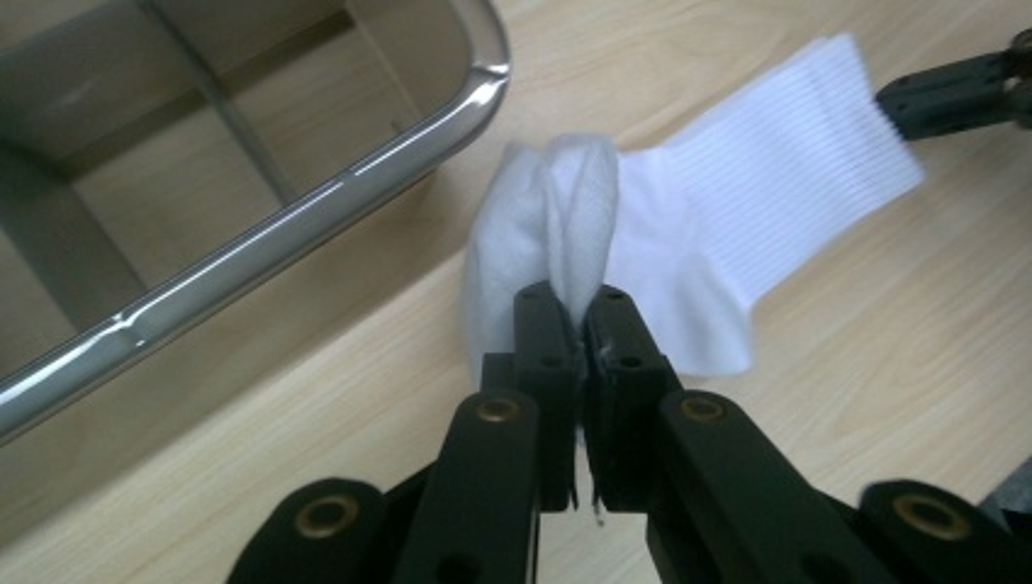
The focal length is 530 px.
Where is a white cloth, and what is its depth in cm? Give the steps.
Position in the image: (685, 222)
Endpoints: (655, 147), (733, 372)
Size in the image = √((733 − 655)² + (372 − 147)²) = 238 px
Real size ≈ 9.4 cm
Depth = focal length × real size ÷ size in the image = 530 × 9.4 ÷ 238 = 20.9 cm
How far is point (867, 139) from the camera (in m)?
0.227
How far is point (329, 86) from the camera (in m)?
0.192
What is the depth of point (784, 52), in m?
0.232
